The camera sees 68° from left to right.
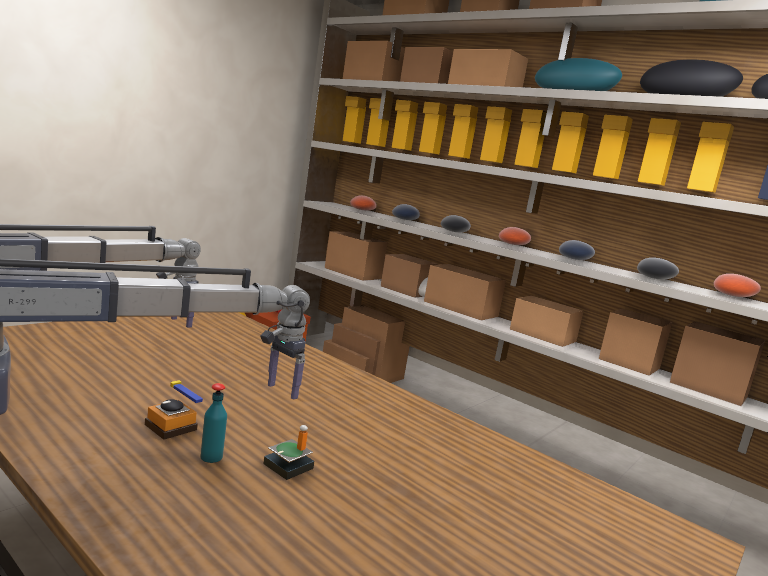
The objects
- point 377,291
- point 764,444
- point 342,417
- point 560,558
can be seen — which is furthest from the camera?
point 377,291

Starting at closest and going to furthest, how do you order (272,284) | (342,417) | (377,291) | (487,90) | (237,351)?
(342,417) → (237,351) → (487,90) → (377,291) → (272,284)

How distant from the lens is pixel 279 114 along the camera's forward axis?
4786 millimetres

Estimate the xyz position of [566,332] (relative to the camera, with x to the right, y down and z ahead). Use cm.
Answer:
(115.5, 28.2, 360.7)

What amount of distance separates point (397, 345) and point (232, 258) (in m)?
1.56

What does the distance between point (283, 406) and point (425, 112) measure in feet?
9.22

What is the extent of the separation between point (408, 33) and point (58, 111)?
256.7cm

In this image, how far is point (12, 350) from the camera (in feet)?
7.41

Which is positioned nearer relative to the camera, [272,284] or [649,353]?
[649,353]

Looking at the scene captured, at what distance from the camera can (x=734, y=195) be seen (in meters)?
3.18

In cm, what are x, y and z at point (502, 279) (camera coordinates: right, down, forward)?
(84.9, -6.1, 408.6)

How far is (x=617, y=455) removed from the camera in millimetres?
4104

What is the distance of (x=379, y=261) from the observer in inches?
186.83

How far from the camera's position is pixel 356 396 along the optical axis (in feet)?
7.73

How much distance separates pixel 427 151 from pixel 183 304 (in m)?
3.30

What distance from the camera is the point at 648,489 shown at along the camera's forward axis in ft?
12.08

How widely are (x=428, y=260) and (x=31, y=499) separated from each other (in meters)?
3.39

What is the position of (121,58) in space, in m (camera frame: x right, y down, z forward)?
(-1.710, -1.495, 3.714)

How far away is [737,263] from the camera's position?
3191 mm

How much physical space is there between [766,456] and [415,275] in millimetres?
2438

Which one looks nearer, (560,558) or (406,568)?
(406,568)

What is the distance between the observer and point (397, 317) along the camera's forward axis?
4747 mm

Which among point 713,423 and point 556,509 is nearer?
point 556,509
